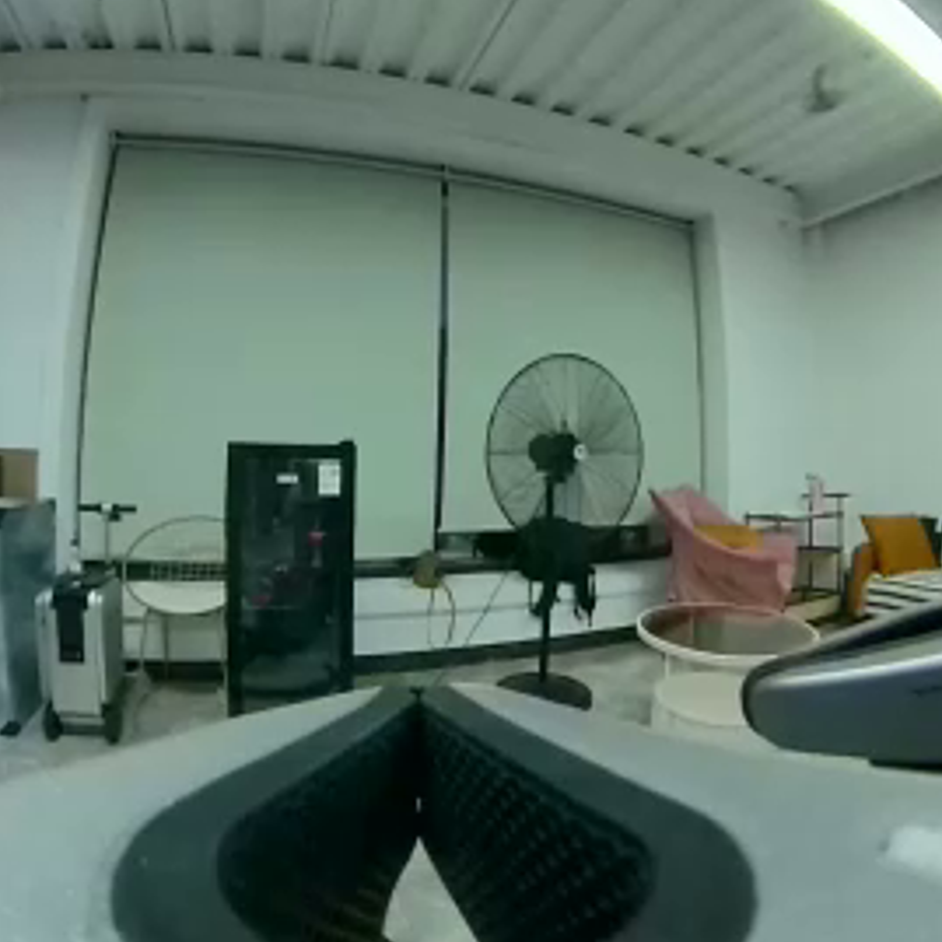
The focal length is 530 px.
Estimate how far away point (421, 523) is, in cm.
273.2
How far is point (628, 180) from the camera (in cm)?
286.4
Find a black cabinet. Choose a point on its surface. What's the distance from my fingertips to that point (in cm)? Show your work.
Where the fingertips would meet: at (450, 669), depth ≈ 11.0 cm
Black cabinet: at (292, 572), depth ≈ 154.4 cm
Ahead = object depth - fingertip depth = 154.4 - 11.0 = 143.4 cm
Right of the fingertips ≈ -37.6 cm
Down from the fingertips ≈ 39.0 cm
Total distance = √(ahead² + right² + down²) = √(143.4² + (-37.6)² + 39.0²) = 153.3 cm
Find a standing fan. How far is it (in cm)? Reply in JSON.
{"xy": [562, 467], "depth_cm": 209.3}
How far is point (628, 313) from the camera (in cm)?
311.4
